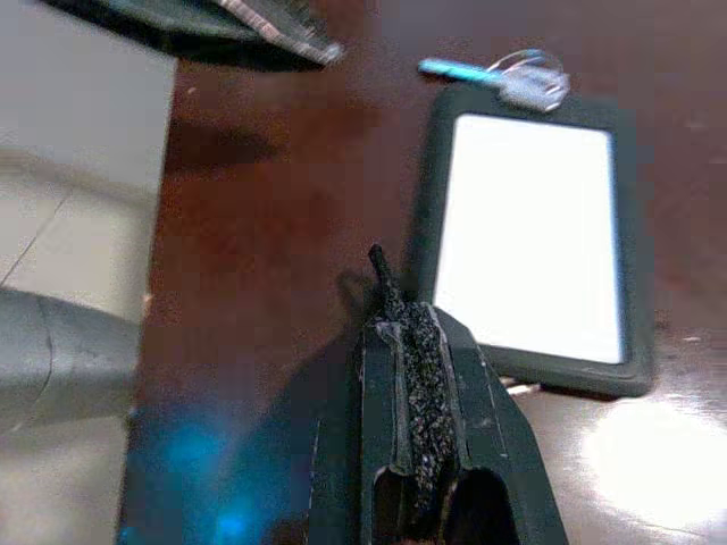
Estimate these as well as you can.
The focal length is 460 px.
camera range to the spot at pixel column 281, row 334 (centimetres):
12.0
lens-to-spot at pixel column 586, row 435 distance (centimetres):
10.7
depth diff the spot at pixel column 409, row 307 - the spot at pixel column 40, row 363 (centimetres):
-18.8
